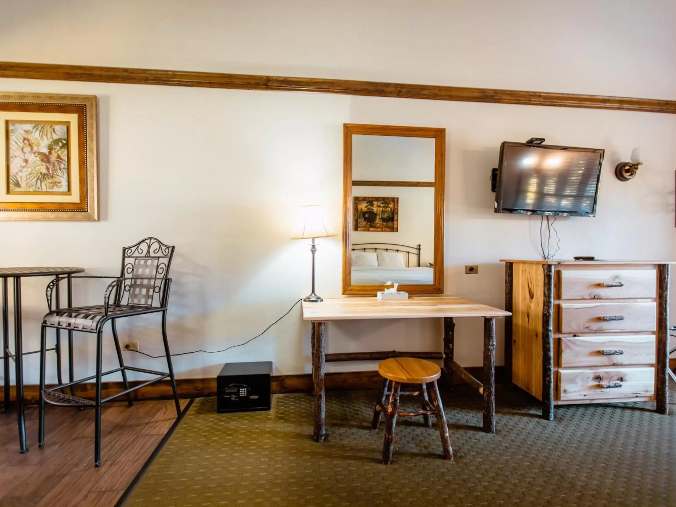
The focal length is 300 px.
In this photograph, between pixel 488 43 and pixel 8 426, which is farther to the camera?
pixel 488 43

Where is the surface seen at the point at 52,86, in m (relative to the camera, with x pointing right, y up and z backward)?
(-2.06, 1.20, -2.15)

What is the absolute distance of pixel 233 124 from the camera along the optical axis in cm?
229

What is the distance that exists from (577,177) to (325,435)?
274cm

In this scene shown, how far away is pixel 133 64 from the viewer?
221 centimetres

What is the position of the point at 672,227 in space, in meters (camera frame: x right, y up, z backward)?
(2.98, 0.23, -2.78)

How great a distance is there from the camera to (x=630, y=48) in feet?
8.87

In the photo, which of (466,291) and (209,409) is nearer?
(209,409)

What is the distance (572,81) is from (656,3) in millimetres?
1026

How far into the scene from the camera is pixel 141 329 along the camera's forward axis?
224cm

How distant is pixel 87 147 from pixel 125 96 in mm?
461

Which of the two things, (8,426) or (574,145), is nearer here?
(8,426)

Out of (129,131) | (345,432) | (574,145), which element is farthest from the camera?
(574,145)

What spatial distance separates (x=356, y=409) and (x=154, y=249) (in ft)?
6.08

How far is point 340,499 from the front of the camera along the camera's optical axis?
1340mm

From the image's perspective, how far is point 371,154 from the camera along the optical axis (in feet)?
7.85

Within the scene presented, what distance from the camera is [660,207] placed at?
2765 millimetres

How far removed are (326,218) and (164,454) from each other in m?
1.70

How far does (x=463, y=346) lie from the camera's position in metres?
2.57

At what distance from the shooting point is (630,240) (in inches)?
108

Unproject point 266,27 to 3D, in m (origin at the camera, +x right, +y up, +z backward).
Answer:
(-0.55, 1.73, -2.31)

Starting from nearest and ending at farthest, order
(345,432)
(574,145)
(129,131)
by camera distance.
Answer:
(345,432)
(129,131)
(574,145)

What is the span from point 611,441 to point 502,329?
95cm
